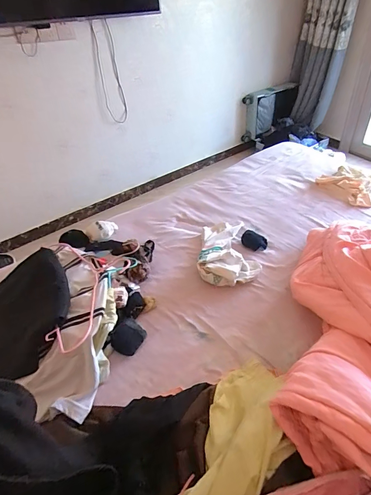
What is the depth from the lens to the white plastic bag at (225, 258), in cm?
110.3
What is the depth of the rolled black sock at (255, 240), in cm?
117.0
